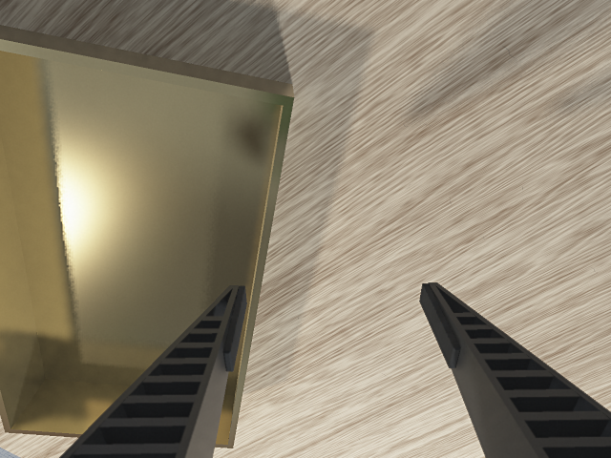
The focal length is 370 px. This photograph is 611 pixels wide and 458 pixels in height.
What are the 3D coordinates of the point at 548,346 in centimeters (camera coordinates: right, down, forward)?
(17.7, 8.6, 27.1)

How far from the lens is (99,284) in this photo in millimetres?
224

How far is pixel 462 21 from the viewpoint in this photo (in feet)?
0.555

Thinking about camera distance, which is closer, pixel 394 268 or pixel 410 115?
pixel 410 115

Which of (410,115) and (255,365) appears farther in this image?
(255,365)

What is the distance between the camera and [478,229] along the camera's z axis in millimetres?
221

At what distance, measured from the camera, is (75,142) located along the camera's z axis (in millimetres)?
183

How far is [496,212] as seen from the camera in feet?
0.711

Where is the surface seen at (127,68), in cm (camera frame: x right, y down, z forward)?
(-6.5, -5.9, 13.5)

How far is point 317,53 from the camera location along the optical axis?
173mm

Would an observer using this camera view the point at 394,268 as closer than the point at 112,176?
No

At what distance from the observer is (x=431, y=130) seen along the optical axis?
192 mm

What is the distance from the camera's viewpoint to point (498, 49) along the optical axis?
175 mm

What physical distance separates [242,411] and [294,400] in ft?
0.139

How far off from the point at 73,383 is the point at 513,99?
0.326 meters

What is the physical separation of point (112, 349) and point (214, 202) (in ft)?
0.435

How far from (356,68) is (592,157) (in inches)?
5.54

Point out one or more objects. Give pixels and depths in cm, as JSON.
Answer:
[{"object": "tray", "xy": [123, 218], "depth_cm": 20.4}]
